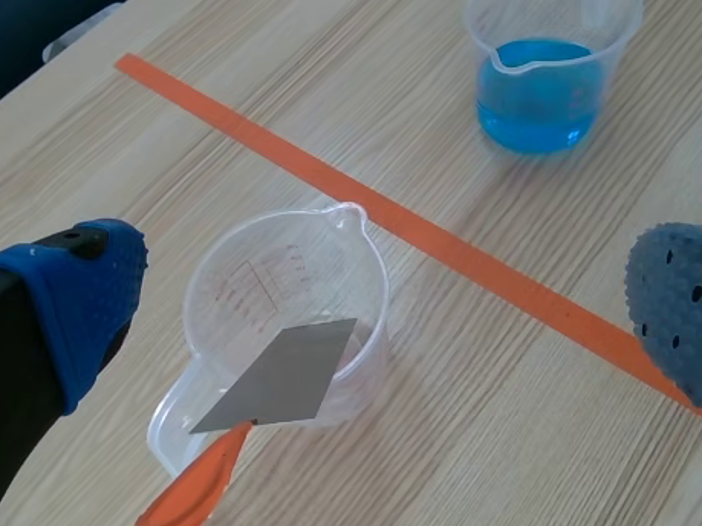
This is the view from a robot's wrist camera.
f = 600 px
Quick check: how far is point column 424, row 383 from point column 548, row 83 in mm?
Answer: I'd say 175 mm.
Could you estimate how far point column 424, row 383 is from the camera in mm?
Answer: About 322 mm from the camera.
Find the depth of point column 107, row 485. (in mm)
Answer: Its depth is about 317 mm.
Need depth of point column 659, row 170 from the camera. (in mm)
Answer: 371 mm, roughly.
